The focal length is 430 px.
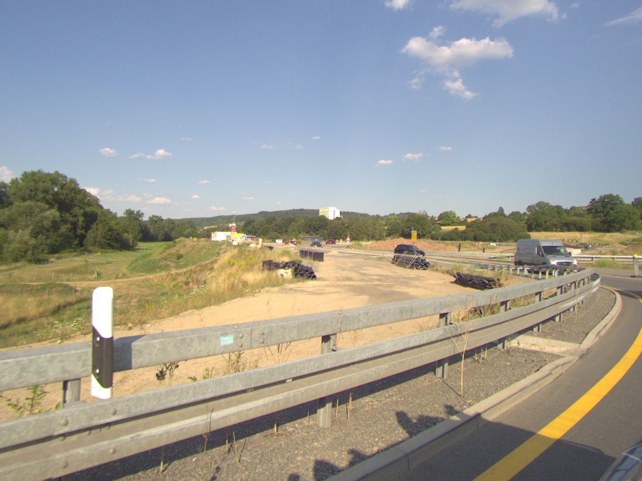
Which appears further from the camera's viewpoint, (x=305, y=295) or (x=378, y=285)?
(x=378, y=285)

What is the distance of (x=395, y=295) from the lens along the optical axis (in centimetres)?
2064

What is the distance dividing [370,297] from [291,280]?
13.5 meters

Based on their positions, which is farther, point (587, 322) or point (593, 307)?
point (593, 307)

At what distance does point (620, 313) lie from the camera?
10131 millimetres

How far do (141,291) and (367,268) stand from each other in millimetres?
37599

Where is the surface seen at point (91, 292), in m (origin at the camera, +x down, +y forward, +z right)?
(7.47, 61.48, -34.11)

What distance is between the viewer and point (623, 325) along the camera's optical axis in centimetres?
878

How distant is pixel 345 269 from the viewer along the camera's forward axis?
40.1 m

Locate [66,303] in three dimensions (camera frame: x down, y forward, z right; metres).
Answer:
(7.46, 50.37, -31.11)

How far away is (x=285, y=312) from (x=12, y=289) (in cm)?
5950

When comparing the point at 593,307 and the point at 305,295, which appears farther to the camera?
the point at 305,295

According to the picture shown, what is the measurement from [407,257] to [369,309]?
31587 mm

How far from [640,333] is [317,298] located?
38.3 ft

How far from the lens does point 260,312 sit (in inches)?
543

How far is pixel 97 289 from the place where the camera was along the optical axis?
63.2 metres

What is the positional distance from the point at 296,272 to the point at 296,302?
16042mm

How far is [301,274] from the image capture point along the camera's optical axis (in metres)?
32.6

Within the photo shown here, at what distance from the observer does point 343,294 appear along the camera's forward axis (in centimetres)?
2093

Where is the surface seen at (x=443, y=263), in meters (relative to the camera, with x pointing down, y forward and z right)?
(2.28, 43.96, 12.32)

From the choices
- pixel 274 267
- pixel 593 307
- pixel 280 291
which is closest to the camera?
pixel 593 307

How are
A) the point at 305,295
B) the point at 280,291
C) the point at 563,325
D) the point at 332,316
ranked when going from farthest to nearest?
1. the point at 280,291
2. the point at 305,295
3. the point at 332,316
4. the point at 563,325

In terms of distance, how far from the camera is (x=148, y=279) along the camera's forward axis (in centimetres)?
7683
